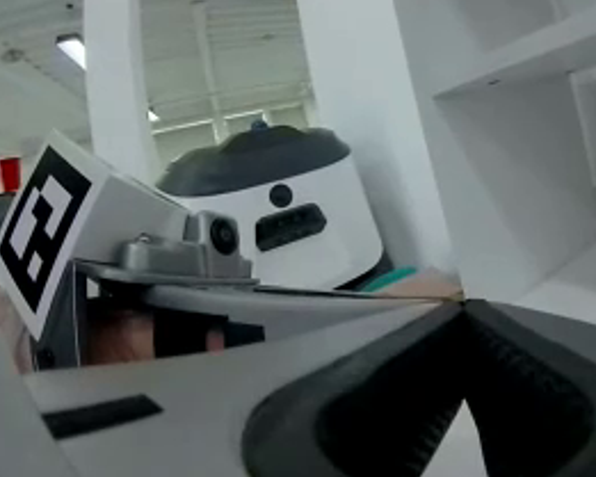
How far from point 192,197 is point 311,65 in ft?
3.321

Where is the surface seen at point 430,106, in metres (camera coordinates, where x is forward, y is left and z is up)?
(0.284, -0.114, 0.118)

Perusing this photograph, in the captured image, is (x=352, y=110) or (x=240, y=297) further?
(x=352, y=110)

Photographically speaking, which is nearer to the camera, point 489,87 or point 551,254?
point 489,87

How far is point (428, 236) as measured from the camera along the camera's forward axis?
92.0 cm

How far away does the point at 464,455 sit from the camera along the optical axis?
0.730ft

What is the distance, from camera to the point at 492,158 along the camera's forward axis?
11.79 inches

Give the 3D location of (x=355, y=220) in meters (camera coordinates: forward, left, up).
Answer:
(0.944, -0.147, 0.046)

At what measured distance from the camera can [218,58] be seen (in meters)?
3.884

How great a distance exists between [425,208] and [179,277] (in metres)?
0.819

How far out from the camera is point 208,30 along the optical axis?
10.738ft

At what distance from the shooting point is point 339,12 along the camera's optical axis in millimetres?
1032

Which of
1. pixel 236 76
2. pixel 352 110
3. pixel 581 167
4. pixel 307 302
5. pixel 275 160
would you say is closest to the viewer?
pixel 307 302

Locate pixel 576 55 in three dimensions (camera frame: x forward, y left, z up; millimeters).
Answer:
(170, -195, 129)

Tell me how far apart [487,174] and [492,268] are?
97mm

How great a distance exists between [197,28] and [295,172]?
2.982 metres

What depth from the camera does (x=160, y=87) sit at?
154.81 inches

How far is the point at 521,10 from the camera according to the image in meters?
0.277

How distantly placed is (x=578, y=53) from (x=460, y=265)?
22.0 cm

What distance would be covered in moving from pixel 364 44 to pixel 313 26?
1.868 feet

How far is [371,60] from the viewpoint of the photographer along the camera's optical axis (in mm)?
897

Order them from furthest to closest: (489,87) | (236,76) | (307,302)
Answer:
(236,76) > (489,87) > (307,302)

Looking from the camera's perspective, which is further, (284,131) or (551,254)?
(284,131)
